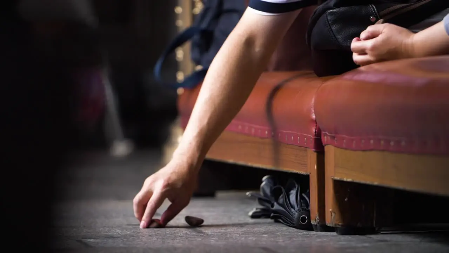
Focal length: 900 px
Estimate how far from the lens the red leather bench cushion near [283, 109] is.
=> 2.50m
